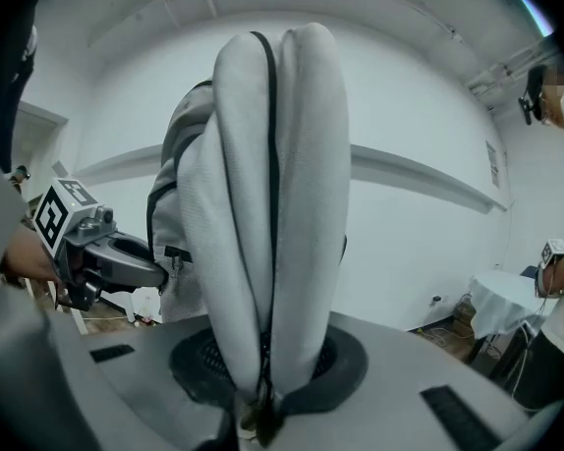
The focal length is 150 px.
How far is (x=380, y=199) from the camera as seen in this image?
0.894 m

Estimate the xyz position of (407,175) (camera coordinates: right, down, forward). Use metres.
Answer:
(0.927, -0.365, 0.884)

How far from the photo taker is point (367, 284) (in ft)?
3.004

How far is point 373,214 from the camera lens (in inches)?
35.33

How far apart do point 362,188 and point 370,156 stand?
213 millimetres

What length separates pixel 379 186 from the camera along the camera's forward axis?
88.8 centimetres

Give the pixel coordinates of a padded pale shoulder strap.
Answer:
[275, 169]

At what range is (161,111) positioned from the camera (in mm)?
620

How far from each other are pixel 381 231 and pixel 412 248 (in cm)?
33.3

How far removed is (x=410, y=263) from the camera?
0.920 meters

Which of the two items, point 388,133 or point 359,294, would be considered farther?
point 359,294

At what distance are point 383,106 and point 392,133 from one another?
201mm

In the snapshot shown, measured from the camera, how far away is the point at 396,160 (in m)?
0.793

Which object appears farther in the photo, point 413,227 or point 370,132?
point 413,227

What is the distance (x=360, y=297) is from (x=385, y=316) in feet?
1.168

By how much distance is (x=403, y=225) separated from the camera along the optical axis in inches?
35.63

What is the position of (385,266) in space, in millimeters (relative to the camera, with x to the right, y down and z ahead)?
(731, 292, 915)
